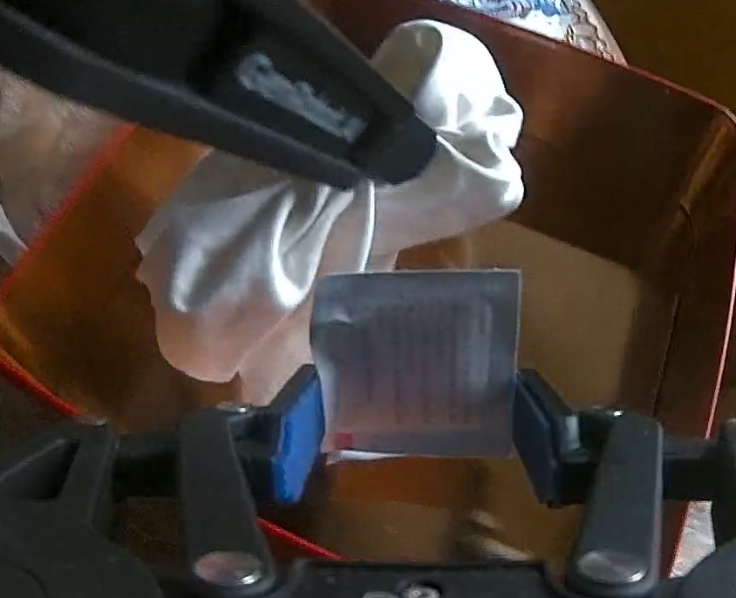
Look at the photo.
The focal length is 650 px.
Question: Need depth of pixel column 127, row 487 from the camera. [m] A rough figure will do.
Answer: 0.09 meters

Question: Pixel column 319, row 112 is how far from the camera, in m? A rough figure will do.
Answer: 0.08 meters

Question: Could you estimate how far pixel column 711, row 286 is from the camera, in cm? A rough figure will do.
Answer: 17 centimeters

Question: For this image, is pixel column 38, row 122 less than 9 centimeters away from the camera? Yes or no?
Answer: no

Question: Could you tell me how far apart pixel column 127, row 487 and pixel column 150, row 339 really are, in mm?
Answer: 120 millimeters

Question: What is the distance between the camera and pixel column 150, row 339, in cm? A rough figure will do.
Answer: 21 centimeters

